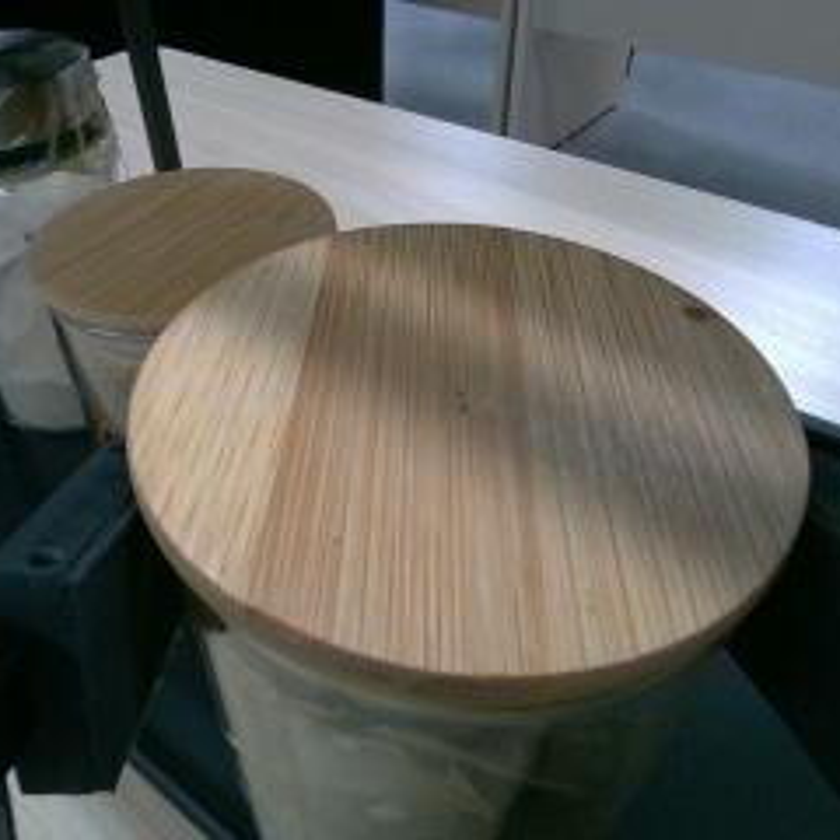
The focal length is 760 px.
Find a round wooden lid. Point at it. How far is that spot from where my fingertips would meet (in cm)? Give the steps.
Where the fingertips would meet: at (433, 465), depth ≈ 11.2 cm
Round wooden lid: at (470, 449), depth ≈ 7.3 cm
Ahead = object depth - fingertip depth = 7.3 - 11.2 = -3.9 cm
Right of the fingertips ≈ 0.0 cm
Down from the fingertips ≈ -0.4 cm
Straight-line distance = sqrt(ahead^2 + right^2 + down^2) = sqrt((-3.9)^2 + 0.0^2 + (-0.4)^2) = 3.9 cm
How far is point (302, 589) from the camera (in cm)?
6.2
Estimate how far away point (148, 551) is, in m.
0.082
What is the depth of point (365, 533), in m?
0.066
